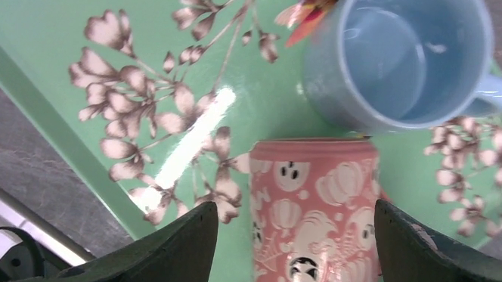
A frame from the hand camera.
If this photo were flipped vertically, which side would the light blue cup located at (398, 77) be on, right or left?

Right.

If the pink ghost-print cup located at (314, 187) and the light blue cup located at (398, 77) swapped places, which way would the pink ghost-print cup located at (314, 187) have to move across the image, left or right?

Right.

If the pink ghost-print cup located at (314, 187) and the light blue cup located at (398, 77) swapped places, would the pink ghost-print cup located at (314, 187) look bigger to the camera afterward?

No.

